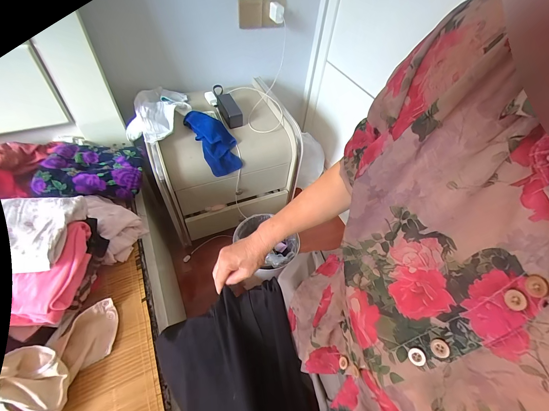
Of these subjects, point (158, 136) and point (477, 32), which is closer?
point (477, 32)

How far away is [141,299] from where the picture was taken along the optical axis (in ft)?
1.75

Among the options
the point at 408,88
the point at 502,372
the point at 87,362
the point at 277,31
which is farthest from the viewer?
the point at 277,31

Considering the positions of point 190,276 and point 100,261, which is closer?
point 100,261

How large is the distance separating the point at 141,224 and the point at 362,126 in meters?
0.55

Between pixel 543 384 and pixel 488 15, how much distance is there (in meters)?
0.24

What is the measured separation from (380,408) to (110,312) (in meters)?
0.50

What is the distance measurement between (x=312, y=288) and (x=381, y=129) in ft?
0.83

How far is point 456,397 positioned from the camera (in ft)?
0.61

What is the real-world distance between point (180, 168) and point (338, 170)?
20.58 inches

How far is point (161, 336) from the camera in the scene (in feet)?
1.39

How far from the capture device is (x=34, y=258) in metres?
0.42

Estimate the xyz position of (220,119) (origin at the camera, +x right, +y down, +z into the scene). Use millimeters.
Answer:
(-196, -314, 912)

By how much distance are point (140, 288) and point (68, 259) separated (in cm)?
14.7

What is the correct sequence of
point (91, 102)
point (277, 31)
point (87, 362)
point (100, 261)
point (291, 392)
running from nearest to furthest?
point (291, 392)
point (87, 362)
point (100, 261)
point (91, 102)
point (277, 31)

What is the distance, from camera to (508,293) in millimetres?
165

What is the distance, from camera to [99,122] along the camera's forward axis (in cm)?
77.2

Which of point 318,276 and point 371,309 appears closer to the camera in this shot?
point 371,309

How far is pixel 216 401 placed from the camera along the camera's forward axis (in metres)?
0.37

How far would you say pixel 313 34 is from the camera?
3.496 ft

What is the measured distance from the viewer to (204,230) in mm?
955

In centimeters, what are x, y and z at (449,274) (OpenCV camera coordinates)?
(13.7, 5.4, 19.6)

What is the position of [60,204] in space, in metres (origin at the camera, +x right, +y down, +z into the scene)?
(-0.404, -0.002, 0.475)
